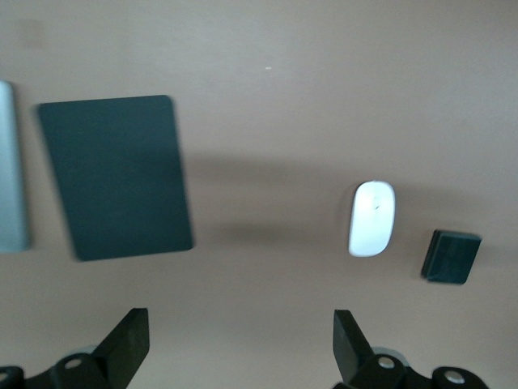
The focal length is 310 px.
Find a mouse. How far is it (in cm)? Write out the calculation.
Position in the image: (373, 215)
Edges: (368, 256), (377, 180)
Span in the image = √((377 - 368)² + (256 - 180)²) = 77 px
Physical span ≈ 11.5 cm
Depth = focal length × physical span / span in the image = 310 × 11.5 / 77 = 46.3 cm
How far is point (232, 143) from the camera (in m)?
0.405
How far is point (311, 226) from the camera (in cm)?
45.4
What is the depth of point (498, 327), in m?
0.554
